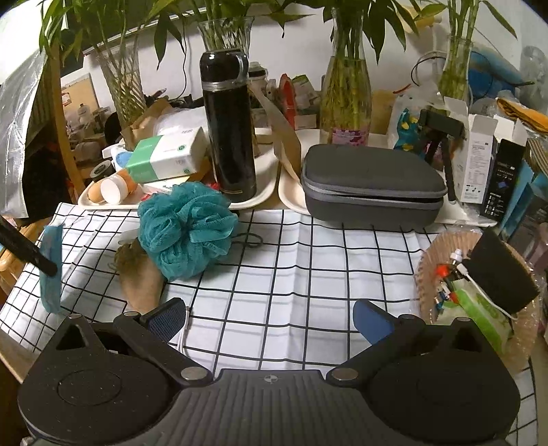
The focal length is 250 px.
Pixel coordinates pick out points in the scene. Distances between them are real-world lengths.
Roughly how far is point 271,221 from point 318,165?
10.7 cm

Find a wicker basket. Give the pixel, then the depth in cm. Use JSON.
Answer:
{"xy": [441, 271], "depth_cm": 27.7}

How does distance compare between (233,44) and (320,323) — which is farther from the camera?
(233,44)

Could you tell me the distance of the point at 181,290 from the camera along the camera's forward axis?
0.306m

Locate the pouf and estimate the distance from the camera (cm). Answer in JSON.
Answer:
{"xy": [186, 228], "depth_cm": 27.1}

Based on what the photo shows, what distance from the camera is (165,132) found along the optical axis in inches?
17.73

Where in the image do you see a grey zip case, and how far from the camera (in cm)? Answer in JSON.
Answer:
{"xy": [371, 184], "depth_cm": 30.3}

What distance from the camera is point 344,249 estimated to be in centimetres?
33.3

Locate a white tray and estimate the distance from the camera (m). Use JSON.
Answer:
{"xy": [260, 197], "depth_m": 0.401}

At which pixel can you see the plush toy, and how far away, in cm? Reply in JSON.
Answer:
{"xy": [140, 278], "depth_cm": 30.1}

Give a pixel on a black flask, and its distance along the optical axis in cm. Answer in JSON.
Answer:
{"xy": [229, 127], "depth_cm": 32.7}

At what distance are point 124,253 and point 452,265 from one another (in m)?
0.454

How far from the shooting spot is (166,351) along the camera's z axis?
0.064 m

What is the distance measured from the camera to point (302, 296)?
0.289m

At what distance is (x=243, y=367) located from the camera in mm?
237

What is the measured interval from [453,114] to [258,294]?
1.445 feet

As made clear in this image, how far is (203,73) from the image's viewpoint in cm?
27.2

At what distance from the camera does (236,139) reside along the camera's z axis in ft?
1.123

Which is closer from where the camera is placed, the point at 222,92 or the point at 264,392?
the point at 264,392

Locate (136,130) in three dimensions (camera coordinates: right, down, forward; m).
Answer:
(-0.282, -0.226, 0.453)

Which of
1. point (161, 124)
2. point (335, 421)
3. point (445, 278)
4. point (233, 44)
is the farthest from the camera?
point (161, 124)

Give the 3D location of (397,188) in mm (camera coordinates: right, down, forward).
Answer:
(158, -62, 290)

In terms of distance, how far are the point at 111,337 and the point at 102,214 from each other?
44.9cm
